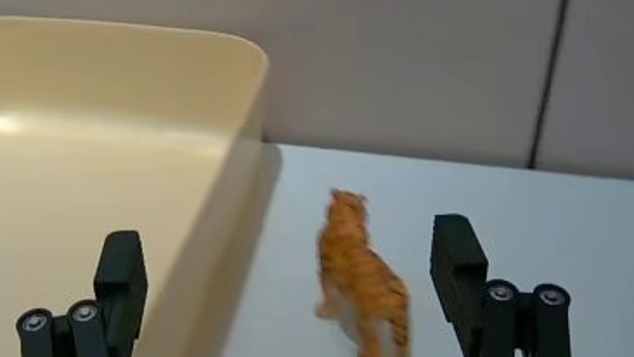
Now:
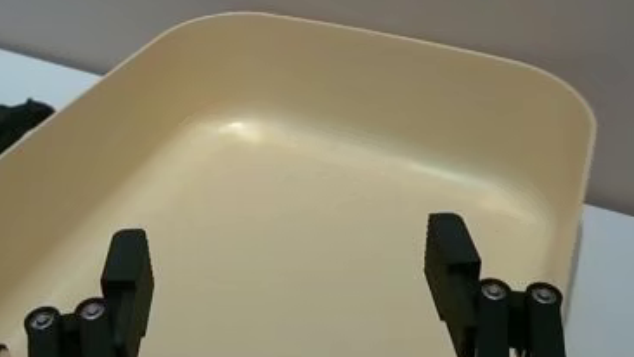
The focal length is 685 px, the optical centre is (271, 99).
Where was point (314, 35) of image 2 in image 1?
[57, 32]
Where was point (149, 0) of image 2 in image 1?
out of view
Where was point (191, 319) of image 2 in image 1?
out of view
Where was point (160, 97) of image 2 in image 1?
out of view
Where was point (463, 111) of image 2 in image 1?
[184, 81]
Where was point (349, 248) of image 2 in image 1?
[95, 196]
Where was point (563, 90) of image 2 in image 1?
[250, 49]
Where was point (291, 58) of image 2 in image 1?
[40, 54]
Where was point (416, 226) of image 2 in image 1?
[152, 174]
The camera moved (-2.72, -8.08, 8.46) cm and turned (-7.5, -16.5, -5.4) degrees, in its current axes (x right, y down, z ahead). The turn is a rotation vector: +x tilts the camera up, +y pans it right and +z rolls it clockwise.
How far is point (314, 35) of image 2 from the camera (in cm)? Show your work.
Match in image 1: (57, 32)
Lens distortion: small
Corrected for the turn = (57, 32) rotated by (7.5, 16.5, 5.4) degrees = (270, -66)
Parallax in y = -66 - 35 = -101 px
Pixels from centre = -66 - 99 = -165 px
Depth = (focal length * move down - pixels from centre * move ahead) / parallax = (685 * (-8.08) - (-165) * 8.46) / (-101) = (-5534.8 - (-1395.9)) / (-101) = -4138.9 / (-101) = 41.0 cm
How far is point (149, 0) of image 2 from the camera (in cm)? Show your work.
Match in image 1: out of view, so can't triangulate
Estimated depth: about 47.0 cm
